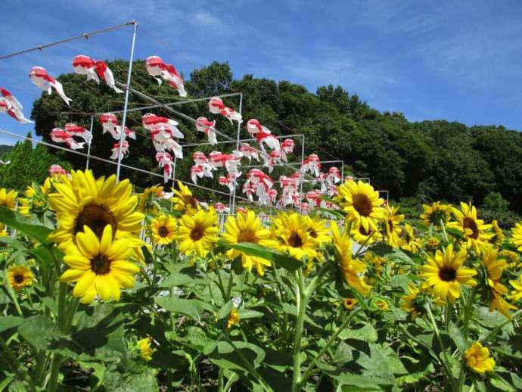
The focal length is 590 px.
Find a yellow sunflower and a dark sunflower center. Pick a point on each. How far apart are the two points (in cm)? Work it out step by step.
Yellow sunflower: at (93, 206), depth ≈ 119.7 cm
Dark sunflower center: at (95, 219), depth ≈ 119.1 cm
Difference in the image plane ≈ 2.5 cm
Depth difference = 119.7 - 119.1 = 0.6 cm
Straight-line distance = √(difference in the image plane² + depth difference²) = √(2.5² + 0.6²) = 2.6 cm
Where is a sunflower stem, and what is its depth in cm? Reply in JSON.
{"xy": [327, 345], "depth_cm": 131.2}
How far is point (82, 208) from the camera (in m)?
1.173
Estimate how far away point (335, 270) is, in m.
1.330
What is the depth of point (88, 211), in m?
1.187
